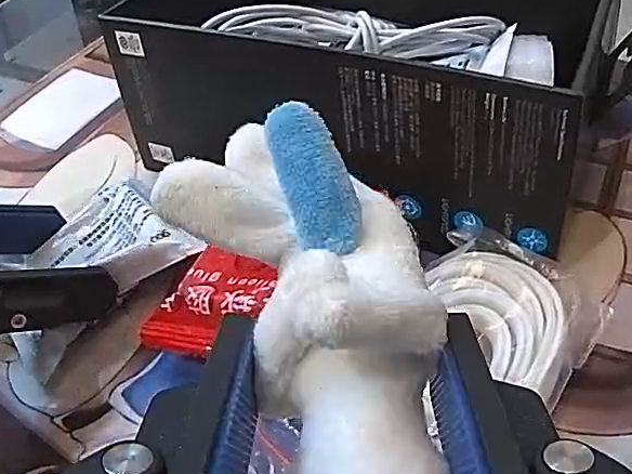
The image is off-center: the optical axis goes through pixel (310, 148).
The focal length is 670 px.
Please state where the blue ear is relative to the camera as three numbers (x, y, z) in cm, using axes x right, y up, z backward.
(-0.6, -0.2, -12.4)
